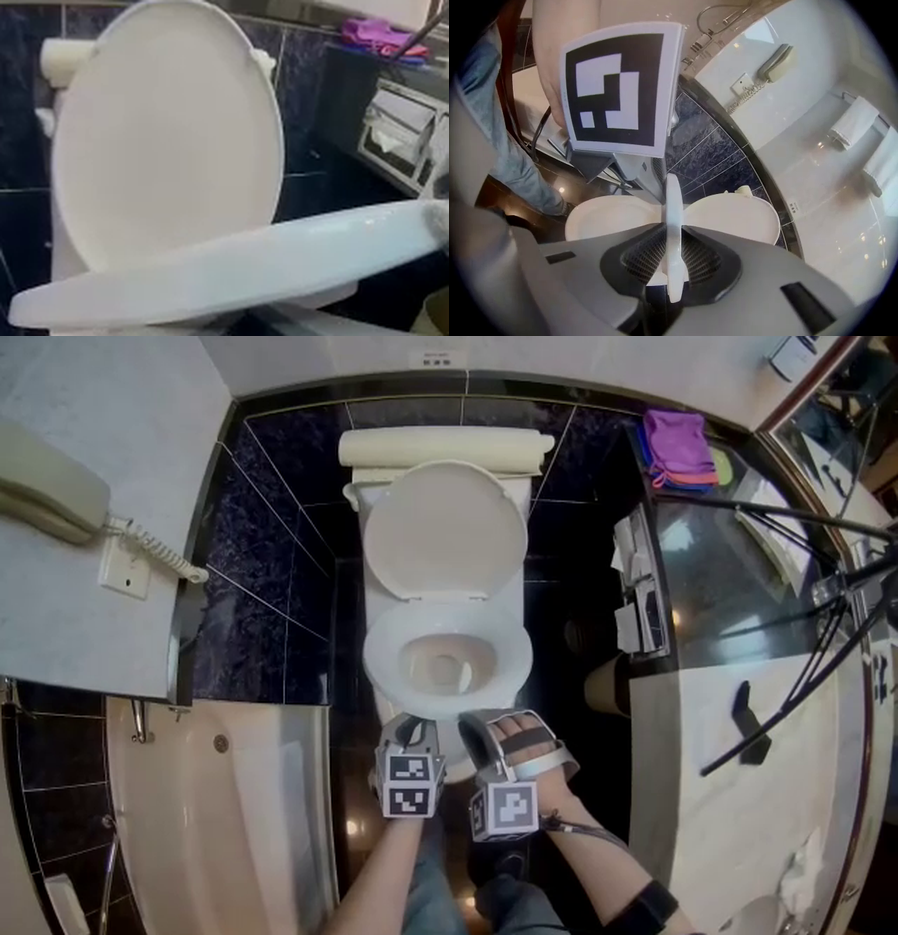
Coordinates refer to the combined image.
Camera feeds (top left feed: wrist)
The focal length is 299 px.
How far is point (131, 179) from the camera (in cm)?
42.2
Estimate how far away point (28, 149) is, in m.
0.557
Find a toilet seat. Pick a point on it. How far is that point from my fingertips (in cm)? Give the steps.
Where the fingertips would meet: pixel (265, 292), depth ≈ 11.0 cm
Toilet seat: pixel (234, 269), depth ≈ 7.8 cm
Ahead = object depth - fingertip depth = 7.8 - 11.0 = -3.2 cm
Right of the fingertips ≈ -1.1 cm
Down from the fingertips ≈ -2.2 cm
Total distance = sqrt(ahead^2 + right^2 + down^2) = sqrt((-3.2)^2 + (-1.1)^2 + (-2.2)^2) = 4.0 cm
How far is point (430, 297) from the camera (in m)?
0.607
